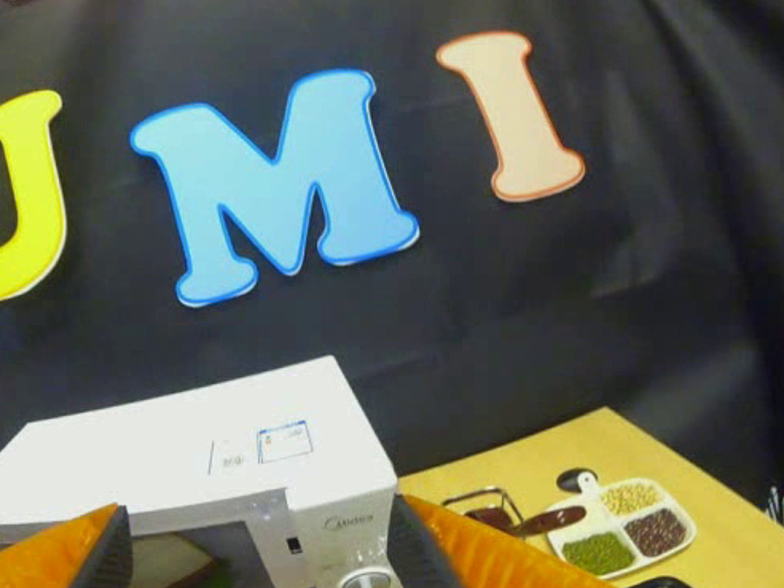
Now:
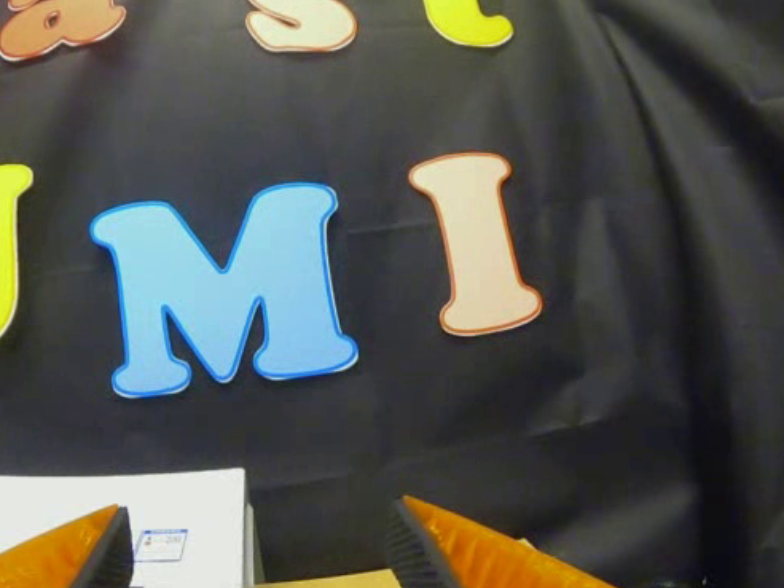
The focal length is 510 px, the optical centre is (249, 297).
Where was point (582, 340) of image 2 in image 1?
[626, 200]
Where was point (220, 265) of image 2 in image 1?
[270, 157]
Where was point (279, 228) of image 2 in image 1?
[322, 114]
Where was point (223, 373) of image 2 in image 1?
[290, 265]
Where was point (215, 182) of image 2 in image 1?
[250, 79]
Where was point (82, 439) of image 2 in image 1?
[154, 359]
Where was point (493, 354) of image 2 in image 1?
[547, 217]
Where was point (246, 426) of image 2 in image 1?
[320, 317]
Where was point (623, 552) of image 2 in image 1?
[701, 414]
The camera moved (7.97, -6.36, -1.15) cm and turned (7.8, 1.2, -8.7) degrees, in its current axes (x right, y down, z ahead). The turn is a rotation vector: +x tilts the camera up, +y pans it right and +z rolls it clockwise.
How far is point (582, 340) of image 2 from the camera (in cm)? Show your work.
Match in image 1: (626, 200)
Lens distortion: too large to triangulate
Depth by eye: about 67.4 cm
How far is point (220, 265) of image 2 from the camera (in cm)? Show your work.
Match in image 1: (270, 157)
Lens distortion: too large to triangulate
Depth by eye: about 70.6 cm
